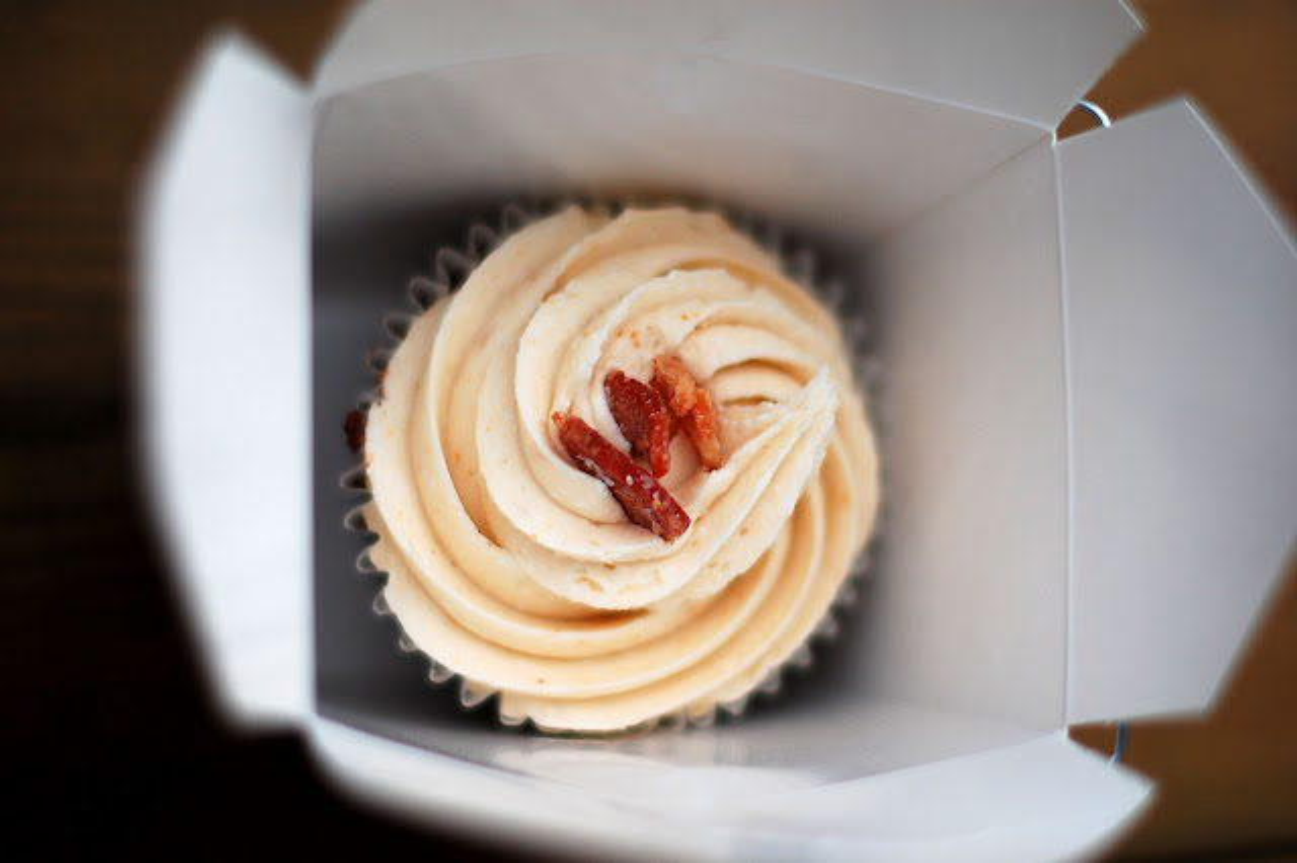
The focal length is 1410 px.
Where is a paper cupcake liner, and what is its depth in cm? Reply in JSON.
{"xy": [454, 278], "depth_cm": 20.7}
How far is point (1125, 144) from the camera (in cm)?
17.1
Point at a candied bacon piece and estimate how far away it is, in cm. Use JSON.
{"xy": [623, 479], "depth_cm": 17.7}
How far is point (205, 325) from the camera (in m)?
0.138
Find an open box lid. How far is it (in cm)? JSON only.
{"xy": [234, 375], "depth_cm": 13.7}
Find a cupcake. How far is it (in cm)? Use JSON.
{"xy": [617, 471], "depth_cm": 17.7}
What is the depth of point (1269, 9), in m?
0.220
